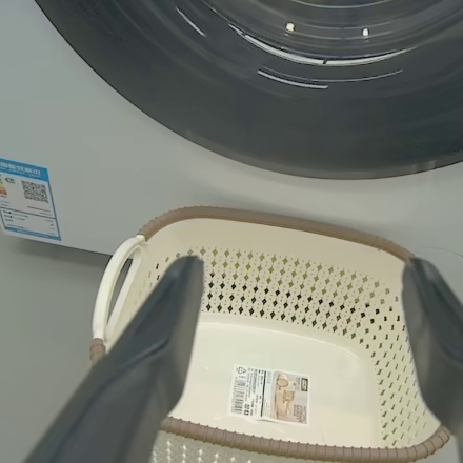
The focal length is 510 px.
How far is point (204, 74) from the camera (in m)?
0.39
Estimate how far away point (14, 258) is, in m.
0.60
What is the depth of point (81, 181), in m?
0.51
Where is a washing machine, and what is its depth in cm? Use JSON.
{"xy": [356, 29], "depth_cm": 41.1}
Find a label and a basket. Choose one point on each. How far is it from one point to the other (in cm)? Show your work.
Label: at (272, 393), depth ≈ 51.5 cm
Basket: at (299, 359), depth ≈ 55.3 cm
Gap across the image ≈ 3.5 cm
Depth gap = 55.3 - 51.5 = 3.8 cm
Distance = √(gap across the image² + depth gap²) = √(3.5² + 3.8²) = 5.2 cm
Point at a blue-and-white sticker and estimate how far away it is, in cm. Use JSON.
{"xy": [19, 180], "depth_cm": 52.3}
